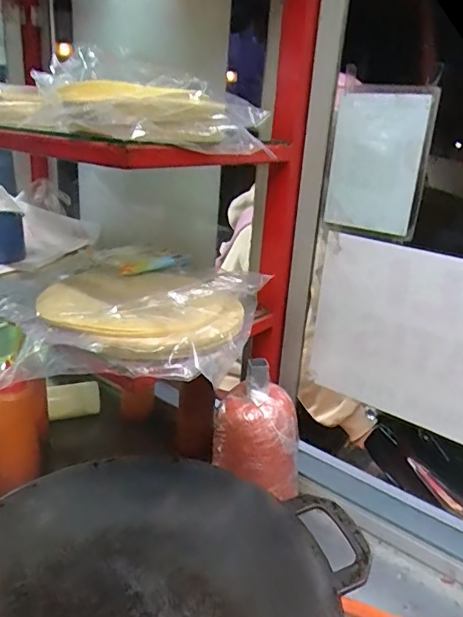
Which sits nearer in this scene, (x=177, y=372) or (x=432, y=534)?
(x=177, y=372)

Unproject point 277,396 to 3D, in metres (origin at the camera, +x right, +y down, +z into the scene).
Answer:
(0.059, 0.113, 0.632)

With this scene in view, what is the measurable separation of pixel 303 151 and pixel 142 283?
0.274 m

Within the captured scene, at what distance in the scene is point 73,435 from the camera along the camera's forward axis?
3.031 feet

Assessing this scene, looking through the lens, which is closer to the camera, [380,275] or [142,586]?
[142,586]

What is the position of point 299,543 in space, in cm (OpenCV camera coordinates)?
(6.2, 21.5, 44.9)

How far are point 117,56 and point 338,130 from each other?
263mm

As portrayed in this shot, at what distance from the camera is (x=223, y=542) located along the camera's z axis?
0.462 m

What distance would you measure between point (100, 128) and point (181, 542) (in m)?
0.382

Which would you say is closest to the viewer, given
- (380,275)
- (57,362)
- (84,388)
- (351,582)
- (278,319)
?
(351,582)

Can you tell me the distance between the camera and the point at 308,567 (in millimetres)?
427

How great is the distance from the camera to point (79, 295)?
59.4 centimetres

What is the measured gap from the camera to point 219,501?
0.505 meters

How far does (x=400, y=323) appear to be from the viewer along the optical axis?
0.585 m

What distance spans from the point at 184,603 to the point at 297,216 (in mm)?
452

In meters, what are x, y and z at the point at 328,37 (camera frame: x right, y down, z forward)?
(0.111, -0.309, 0.560)

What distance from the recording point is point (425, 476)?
1.090 meters

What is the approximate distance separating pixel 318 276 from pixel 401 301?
4.58 inches

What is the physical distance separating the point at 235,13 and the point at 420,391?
538 millimetres

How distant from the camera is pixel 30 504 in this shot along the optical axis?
1.572ft

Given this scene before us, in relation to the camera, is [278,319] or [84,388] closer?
[278,319]

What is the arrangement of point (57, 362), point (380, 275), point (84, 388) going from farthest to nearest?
point (84, 388) → point (380, 275) → point (57, 362)

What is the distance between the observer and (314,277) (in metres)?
0.653
